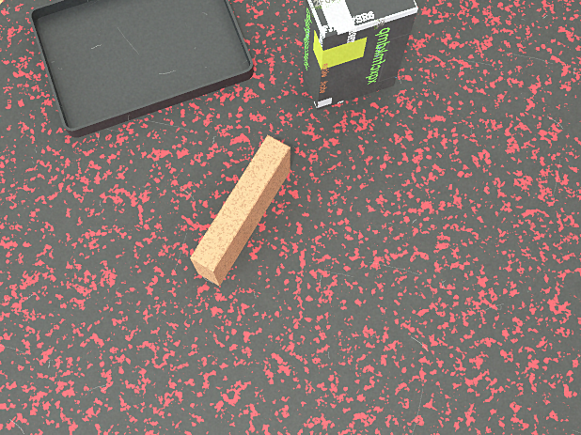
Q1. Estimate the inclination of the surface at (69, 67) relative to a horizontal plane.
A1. 0°

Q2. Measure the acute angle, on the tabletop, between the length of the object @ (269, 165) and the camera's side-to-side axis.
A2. 60°

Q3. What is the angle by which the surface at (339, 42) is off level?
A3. 90°

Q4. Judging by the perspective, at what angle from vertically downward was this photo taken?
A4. 16°

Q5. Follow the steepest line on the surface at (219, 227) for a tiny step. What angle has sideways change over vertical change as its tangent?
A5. 90°

